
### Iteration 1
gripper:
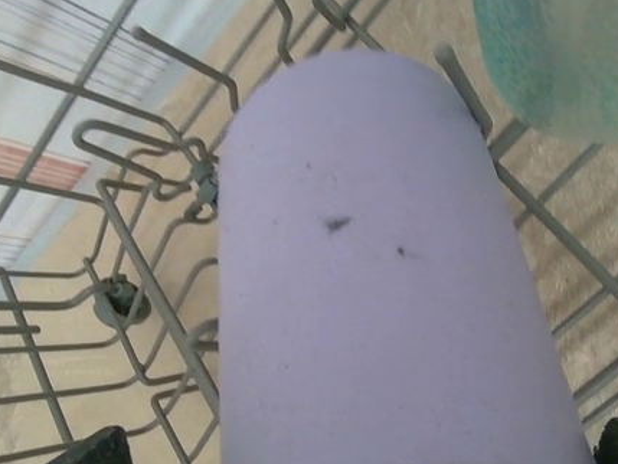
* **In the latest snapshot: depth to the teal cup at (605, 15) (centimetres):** 12.2
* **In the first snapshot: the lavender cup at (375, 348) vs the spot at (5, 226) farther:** spot at (5, 226)

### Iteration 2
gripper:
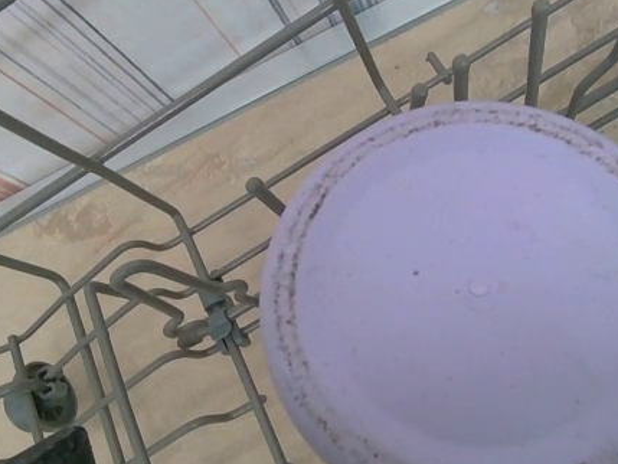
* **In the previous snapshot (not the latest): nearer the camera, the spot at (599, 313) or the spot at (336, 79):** spot at (336, 79)
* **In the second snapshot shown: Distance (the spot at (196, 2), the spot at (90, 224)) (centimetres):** 14.0

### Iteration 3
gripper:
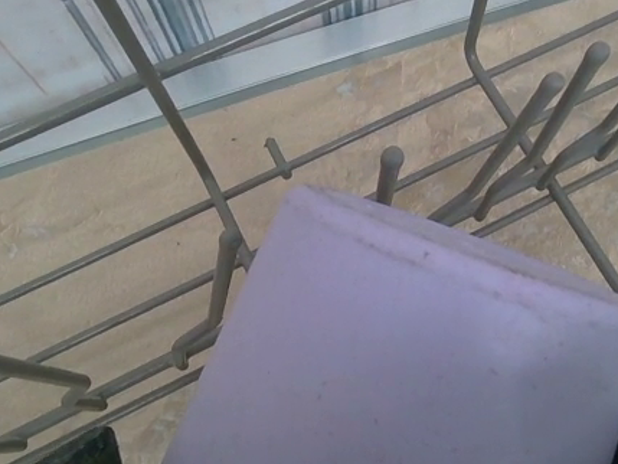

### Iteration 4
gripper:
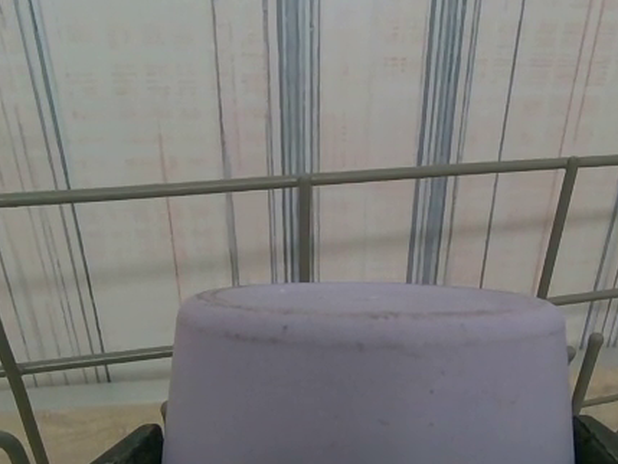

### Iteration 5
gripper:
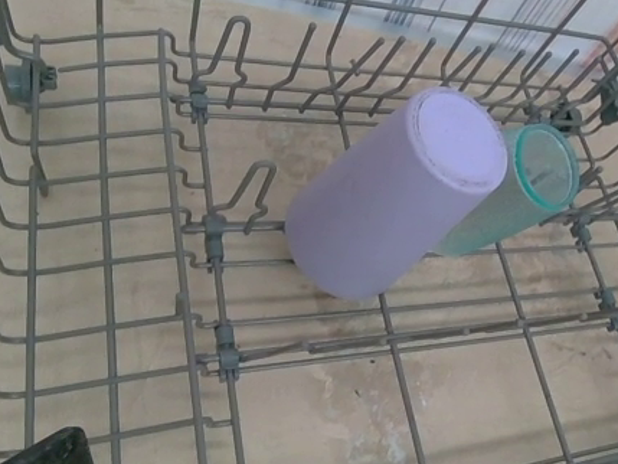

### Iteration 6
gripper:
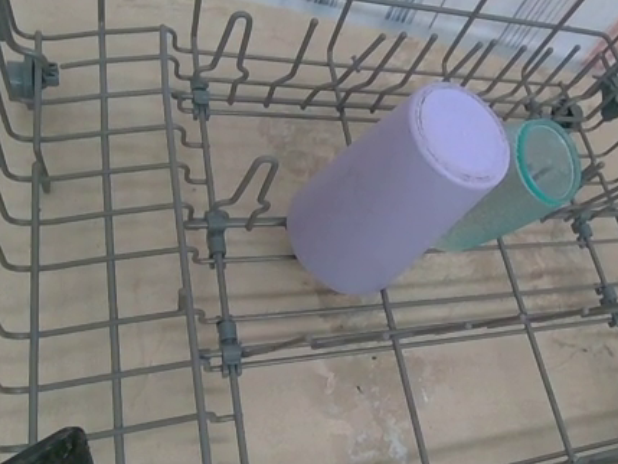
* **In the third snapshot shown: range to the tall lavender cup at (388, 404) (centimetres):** 6.9
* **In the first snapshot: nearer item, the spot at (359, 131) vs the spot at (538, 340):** spot at (538, 340)
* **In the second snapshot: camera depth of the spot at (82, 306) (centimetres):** 32.3
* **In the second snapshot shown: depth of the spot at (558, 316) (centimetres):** 7.5
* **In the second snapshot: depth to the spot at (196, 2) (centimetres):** 30.7
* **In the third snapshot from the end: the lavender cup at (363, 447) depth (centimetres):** 6.0
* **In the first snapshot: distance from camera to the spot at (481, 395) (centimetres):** 7.7
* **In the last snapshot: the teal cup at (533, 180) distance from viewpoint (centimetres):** 32.3
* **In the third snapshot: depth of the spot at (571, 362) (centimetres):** 7.0
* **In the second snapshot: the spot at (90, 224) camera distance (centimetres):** 34.0
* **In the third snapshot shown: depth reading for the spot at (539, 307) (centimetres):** 6.9
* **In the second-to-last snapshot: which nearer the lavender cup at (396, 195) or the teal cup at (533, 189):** lavender cup
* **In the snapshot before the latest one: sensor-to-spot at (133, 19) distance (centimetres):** 48.5
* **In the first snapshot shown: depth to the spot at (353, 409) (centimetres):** 7.8
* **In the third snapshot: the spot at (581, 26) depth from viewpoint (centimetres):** 26.3
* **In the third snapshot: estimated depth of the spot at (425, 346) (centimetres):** 6.9
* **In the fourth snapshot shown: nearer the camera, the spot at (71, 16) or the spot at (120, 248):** spot at (71, 16)
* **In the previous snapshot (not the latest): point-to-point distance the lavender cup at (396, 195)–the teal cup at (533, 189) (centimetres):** 10.7
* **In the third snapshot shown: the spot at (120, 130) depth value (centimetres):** 27.9
